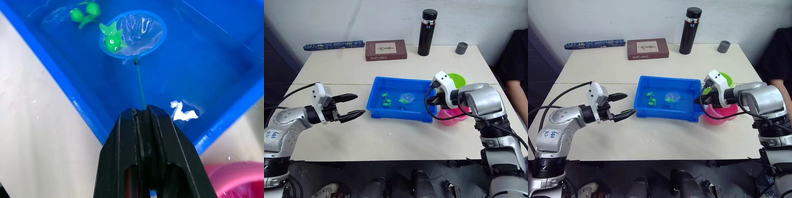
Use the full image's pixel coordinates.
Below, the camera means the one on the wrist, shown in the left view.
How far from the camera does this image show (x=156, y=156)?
0.201 feet

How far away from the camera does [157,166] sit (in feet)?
0.198

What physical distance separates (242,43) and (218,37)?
0.027 meters

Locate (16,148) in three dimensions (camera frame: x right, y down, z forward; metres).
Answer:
(-0.151, 0.066, 0.208)

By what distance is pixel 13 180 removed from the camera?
0.641 ft

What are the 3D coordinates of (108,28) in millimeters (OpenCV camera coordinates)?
(-28, -79, 185)

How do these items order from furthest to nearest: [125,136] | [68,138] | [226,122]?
[68,138] > [226,122] > [125,136]

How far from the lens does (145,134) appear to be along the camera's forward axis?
6.7 centimetres

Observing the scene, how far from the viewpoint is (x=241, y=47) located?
18.7cm

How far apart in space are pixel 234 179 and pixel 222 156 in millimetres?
77

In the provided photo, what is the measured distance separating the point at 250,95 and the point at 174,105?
7.3cm

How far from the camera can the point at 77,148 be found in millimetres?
196

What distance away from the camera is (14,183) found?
19.4cm

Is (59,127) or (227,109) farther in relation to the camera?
(59,127)

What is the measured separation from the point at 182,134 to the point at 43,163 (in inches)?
7.78

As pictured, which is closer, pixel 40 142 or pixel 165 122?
pixel 165 122

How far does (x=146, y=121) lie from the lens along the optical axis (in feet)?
0.243

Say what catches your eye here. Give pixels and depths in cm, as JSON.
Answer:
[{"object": "green fish", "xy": [112, 40], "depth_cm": 18.8}]
